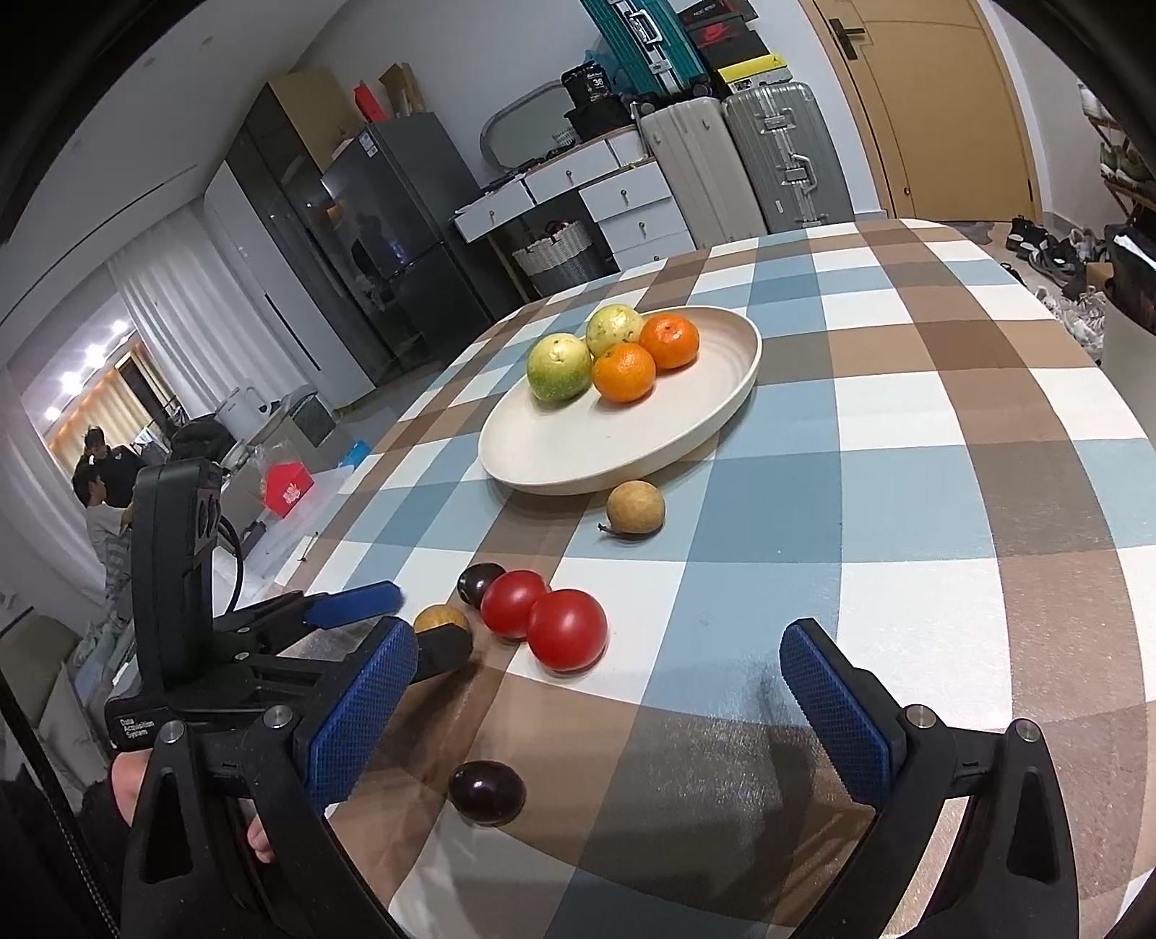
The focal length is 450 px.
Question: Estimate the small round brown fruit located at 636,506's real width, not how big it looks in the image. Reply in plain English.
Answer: In reality, the small round brown fruit located at 636,506 is 2.9 centimeters wide.

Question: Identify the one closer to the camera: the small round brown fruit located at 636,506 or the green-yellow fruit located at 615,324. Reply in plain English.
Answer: In the depth comparison of the small round brown fruit located at 636,506 and the green-yellow fruit located at 615,324, the closer one is the small round brown fruit.

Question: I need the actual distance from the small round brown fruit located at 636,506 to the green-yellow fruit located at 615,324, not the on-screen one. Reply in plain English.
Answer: The small round brown fruit located at 636,506 and the green-yellow fruit located at 615,324 are 18.4 centimeters apart.

